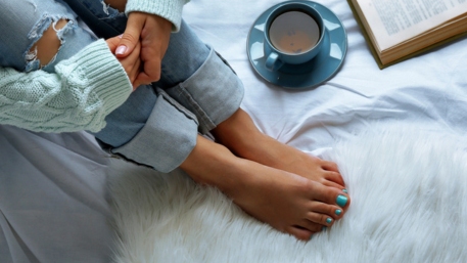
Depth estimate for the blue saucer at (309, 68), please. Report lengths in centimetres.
112.8 centimeters.
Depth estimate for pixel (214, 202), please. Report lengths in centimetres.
103.3 centimeters.
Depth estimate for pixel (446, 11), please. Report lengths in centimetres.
113.4 centimeters.
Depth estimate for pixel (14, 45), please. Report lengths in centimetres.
89.5 centimeters.
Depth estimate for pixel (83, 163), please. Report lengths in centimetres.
107.6 centimeters.
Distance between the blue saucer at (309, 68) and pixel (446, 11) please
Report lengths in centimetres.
22.0 centimeters.
